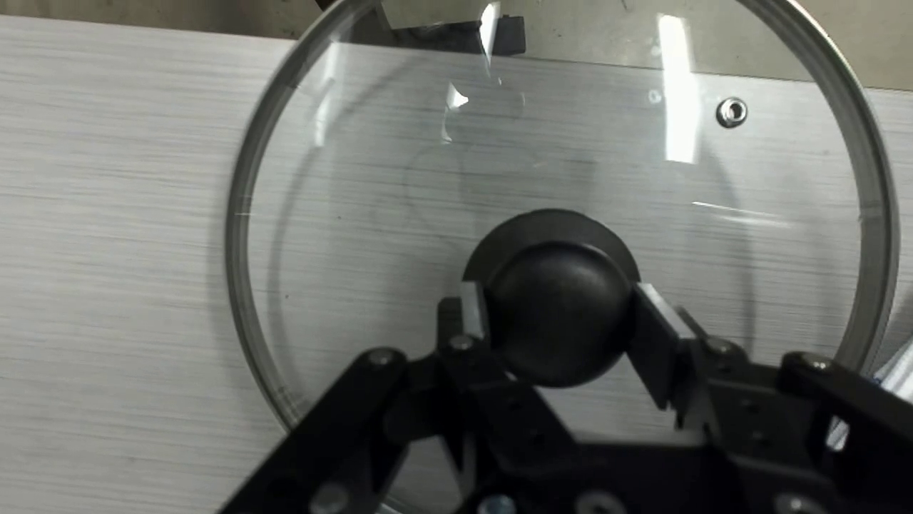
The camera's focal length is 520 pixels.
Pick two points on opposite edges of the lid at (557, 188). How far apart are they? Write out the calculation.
Physical size ≈ 23.6 cm
Edges: (228, 222), (885, 156)
Size in the image = sqrt((885 - 228)^2 + (222 - 156)^2) = 660 px
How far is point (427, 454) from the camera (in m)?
0.243
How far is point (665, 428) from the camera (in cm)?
24.1
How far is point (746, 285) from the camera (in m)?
0.234
